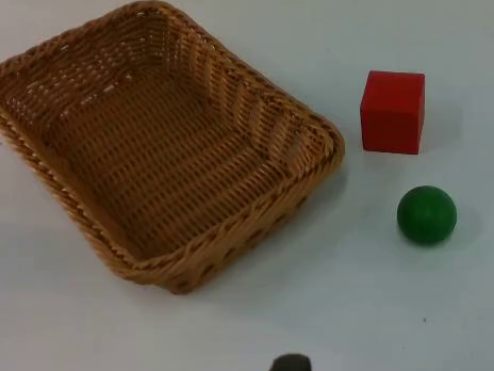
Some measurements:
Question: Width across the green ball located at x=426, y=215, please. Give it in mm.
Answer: 43

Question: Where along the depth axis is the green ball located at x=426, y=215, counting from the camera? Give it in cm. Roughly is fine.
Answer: 46

